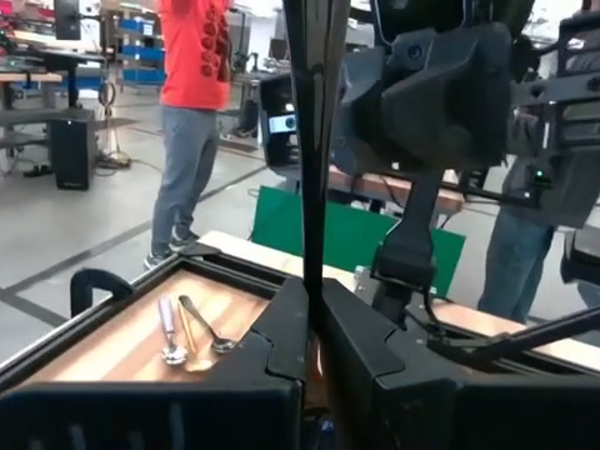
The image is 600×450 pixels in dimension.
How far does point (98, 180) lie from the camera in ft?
11.826

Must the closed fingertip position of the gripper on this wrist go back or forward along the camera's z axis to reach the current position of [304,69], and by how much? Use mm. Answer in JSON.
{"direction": "back", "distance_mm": 21}

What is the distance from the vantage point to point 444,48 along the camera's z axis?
17.9cm

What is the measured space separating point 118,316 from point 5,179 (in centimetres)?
355.0

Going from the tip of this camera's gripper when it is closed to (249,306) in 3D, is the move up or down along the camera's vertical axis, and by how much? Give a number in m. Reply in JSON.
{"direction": "down", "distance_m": 0.114}

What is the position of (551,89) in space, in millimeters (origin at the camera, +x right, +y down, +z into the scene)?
(110, -60, 184)

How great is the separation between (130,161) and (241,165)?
1.299 m

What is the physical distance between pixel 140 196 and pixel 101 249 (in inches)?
40.47

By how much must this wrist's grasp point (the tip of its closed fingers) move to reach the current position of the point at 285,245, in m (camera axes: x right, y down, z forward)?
(-0.070, 0.071, 1.684)

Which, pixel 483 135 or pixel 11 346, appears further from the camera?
pixel 11 346

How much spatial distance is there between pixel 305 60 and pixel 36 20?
17.417ft

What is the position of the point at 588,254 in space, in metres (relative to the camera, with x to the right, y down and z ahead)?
(1.326, 0.135, 1.941)

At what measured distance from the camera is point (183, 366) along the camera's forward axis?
19.81 inches

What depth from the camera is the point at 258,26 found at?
203.58 inches

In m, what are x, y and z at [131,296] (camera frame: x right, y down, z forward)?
(-0.258, 0.110, 0.603)

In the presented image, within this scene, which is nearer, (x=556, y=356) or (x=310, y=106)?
(x=310, y=106)

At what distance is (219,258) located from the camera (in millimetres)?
757

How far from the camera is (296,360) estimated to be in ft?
0.208

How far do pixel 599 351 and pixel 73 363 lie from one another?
807mm

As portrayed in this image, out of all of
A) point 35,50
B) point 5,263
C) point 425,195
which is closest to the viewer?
point 425,195

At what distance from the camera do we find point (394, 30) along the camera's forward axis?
0.696 feet

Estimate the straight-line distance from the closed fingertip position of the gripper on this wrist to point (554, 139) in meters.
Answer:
0.148

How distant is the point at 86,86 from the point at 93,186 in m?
1.716

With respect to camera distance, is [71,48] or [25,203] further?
[71,48]

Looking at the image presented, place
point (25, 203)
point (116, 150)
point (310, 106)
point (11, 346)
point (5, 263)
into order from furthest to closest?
point (116, 150) → point (25, 203) → point (5, 263) → point (11, 346) → point (310, 106)

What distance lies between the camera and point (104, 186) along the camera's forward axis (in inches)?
137.97

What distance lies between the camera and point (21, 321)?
175.0 cm
